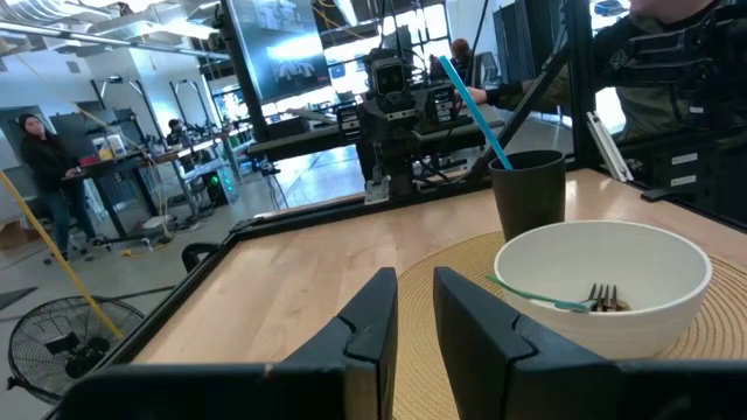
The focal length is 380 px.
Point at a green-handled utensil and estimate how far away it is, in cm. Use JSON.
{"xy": [577, 307], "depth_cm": 26.5}
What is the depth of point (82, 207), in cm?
395.1
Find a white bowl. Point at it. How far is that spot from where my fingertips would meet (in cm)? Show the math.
Where the fingertips would meet: pixel (411, 280), depth: about 11.0 cm
White bowl: pixel (569, 256), depth: about 37.0 cm
Forward = object depth - fingertip depth = 37.0 - 11.0 = 26.0 cm
Right of the fingertips: about 17.9 cm
Down from the fingertips: about 2.2 cm
Distance = sqrt(forward^2 + right^2 + down^2) = sqrt(26.0^2 + 17.9^2 + 2.2^2) = 31.6 cm
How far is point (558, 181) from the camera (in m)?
0.381
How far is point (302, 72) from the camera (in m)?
1.434
